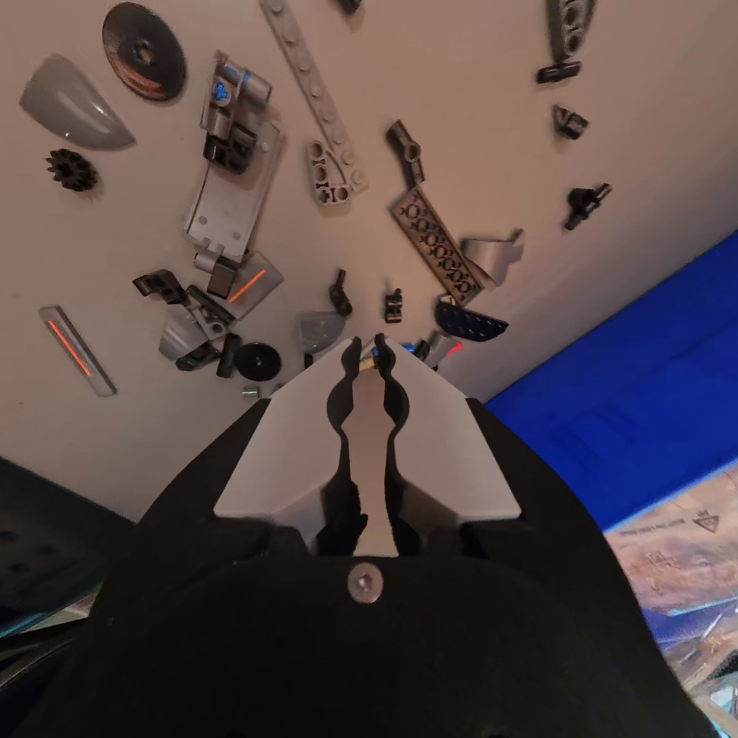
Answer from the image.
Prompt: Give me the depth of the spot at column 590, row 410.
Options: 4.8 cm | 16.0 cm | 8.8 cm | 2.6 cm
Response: 16.0 cm

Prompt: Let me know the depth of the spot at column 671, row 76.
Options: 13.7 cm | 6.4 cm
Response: 13.7 cm

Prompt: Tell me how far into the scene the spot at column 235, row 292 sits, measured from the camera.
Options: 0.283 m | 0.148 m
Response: 0.148 m

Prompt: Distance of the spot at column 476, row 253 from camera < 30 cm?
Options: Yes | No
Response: Yes

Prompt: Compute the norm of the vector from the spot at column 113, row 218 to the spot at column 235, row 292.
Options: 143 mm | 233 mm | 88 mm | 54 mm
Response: 54 mm

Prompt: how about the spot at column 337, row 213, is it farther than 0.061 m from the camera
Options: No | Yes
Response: Yes

